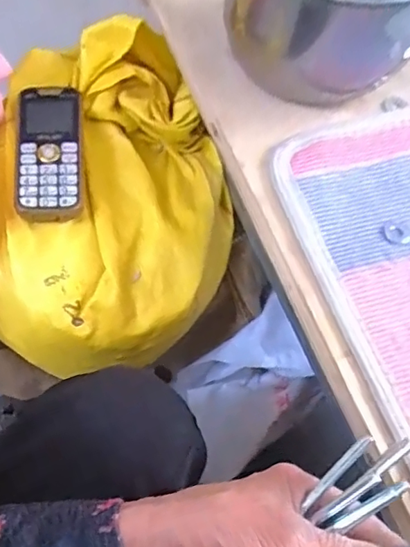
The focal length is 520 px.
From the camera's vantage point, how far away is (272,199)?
0.431 m

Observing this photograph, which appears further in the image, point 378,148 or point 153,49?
point 153,49

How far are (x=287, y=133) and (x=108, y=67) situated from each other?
0.615ft

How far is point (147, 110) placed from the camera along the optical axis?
542mm

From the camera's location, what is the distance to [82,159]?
0.487 metres

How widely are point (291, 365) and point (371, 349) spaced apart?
165 millimetres

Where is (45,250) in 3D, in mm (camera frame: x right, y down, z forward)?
(-141, -19, 460)

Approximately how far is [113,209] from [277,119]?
0.151 meters

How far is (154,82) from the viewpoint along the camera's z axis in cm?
55.4

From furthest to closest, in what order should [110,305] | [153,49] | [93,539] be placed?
[153,49] → [110,305] → [93,539]

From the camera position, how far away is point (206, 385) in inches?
24.51

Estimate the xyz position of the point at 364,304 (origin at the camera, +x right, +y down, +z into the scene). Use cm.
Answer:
(10.5, 2.5, 38.9)

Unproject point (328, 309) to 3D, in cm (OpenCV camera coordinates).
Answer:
(8.0, 2.8, 37.8)

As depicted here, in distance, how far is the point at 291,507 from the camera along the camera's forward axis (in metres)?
0.265

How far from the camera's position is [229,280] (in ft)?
1.864

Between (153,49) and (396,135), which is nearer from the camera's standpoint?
(396,135)

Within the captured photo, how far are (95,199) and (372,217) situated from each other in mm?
227

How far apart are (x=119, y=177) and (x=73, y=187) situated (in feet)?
0.192

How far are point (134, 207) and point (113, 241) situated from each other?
4.4 centimetres

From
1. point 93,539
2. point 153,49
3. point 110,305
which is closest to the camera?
point 93,539

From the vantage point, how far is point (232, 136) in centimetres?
46.5

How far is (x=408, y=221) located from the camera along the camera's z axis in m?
0.433
